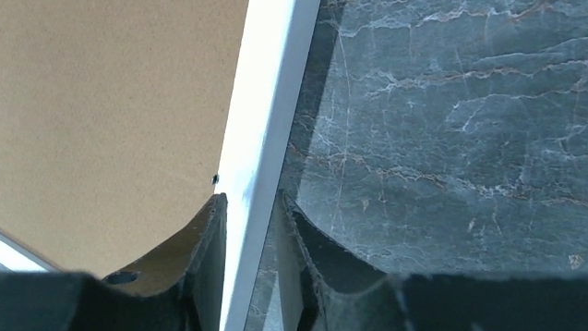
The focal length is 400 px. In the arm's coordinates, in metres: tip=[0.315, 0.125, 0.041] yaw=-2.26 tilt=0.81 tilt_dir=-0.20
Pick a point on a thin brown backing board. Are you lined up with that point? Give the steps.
Thin brown backing board: at (54, 40)
Where the gripper would land if it went straight down: (282, 183)
Gap right in the image ≈ -0.119 m
Gap up in the image ≈ 0.065 m
Image right, in the arm's axes = (cos(yaw), sin(yaw)) = (cos(-2.26), sin(-2.26)) = (-0.636, -0.772)
Image up, in the arm's axes = (-sin(yaw), cos(yaw)) = (0.772, -0.636)
Move = gap right × image right + gap up × image up = -0.119 × (-0.636, -0.772) + 0.065 × (0.772, -0.636) = (0.126, 0.051) m
Target = tip + move = (0.315, 0.125) + (0.126, 0.051) = (0.441, 0.176) m
Distance to move = √(0.126² + 0.051²) = 0.136 m
Lined up (within 0.02 m)? 0.136 ≥ 0.02, so no
